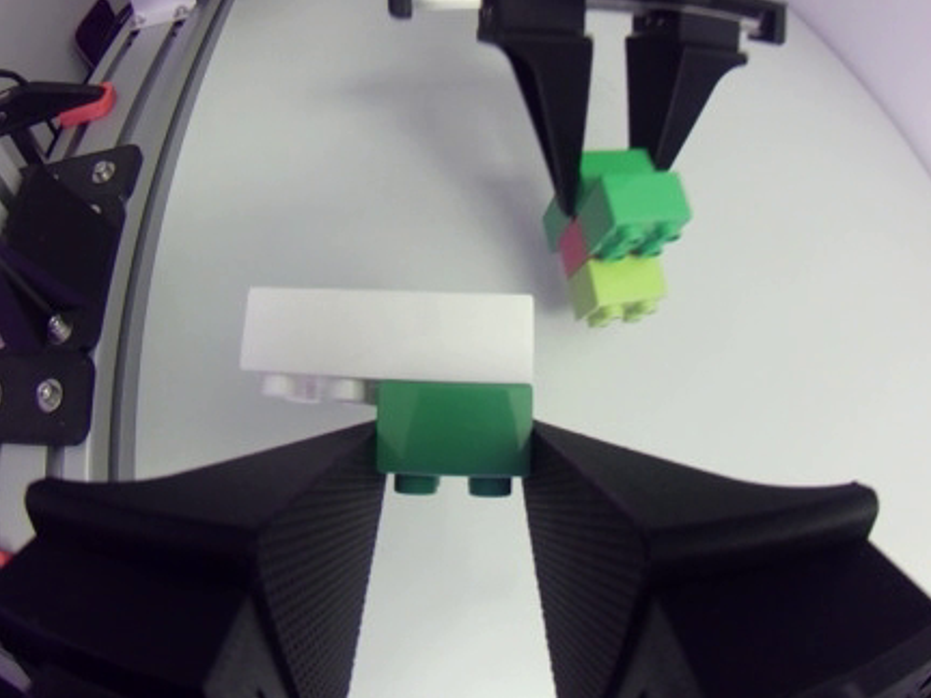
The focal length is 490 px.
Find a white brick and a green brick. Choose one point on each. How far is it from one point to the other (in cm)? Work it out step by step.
White brick: at (388, 332), depth ≈ 10.5 cm
Green brick: at (460, 419), depth ≈ 10.0 cm
Offset in the image plane ≈ 2.3 cm
Depth offset = 10.5 - 10.0 = 0.5 cm
Straight-line distance = √(offset in the image plane² + depth offset²) = √(2.3² + 0.5²) = 2.4 cm
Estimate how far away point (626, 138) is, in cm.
32.1
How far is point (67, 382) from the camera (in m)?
0.148
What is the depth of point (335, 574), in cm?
6.7
